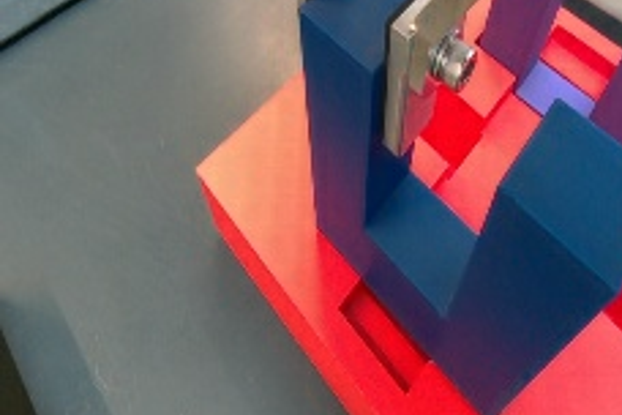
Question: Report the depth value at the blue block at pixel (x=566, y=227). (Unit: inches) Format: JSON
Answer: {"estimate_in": 4.1}

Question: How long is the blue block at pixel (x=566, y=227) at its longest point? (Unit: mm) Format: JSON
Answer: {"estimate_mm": 97}

